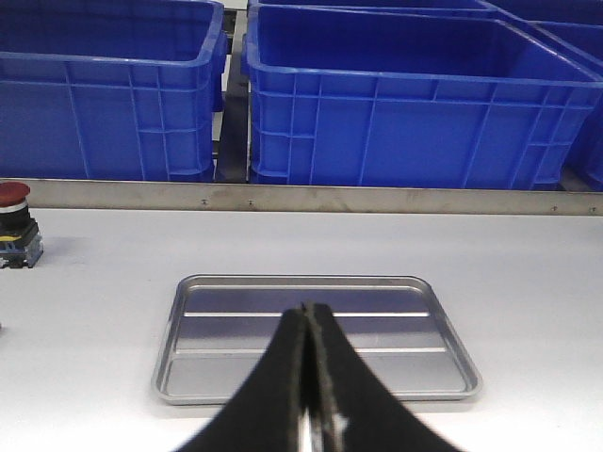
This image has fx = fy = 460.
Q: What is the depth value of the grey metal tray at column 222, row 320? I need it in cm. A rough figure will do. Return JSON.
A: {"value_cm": 39}
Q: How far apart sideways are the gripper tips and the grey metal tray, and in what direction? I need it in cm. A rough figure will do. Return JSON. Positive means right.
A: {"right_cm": -7}
